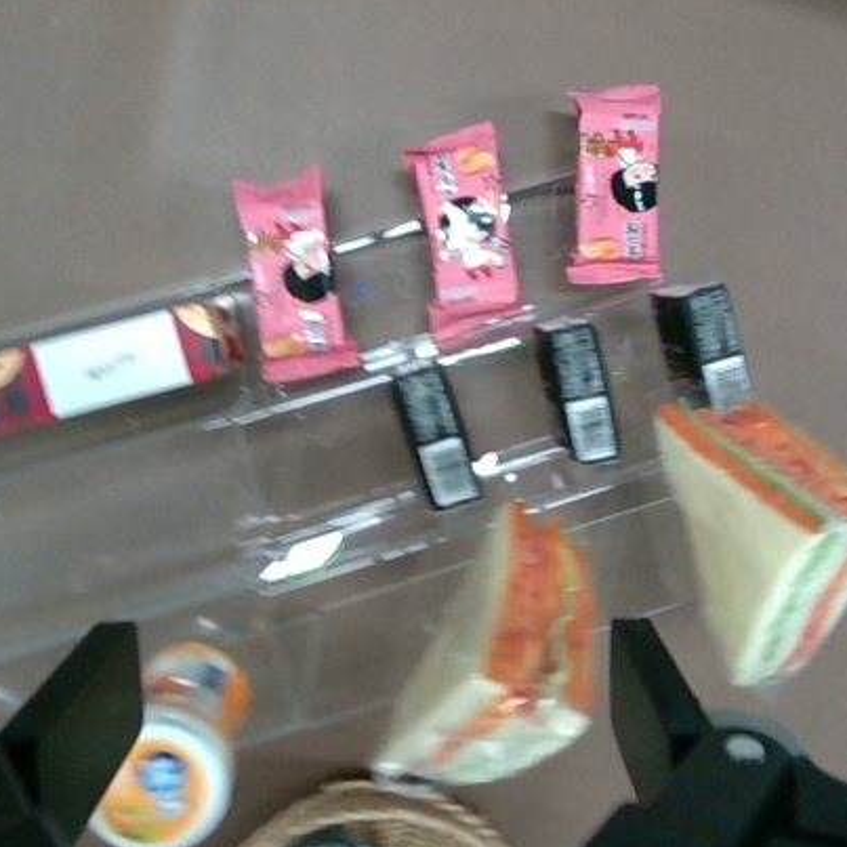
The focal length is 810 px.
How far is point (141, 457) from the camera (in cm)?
53.7
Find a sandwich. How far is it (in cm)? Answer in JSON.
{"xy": [511, 663], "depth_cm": 31.5}
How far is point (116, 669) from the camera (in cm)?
13.0
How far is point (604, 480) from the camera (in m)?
0.558
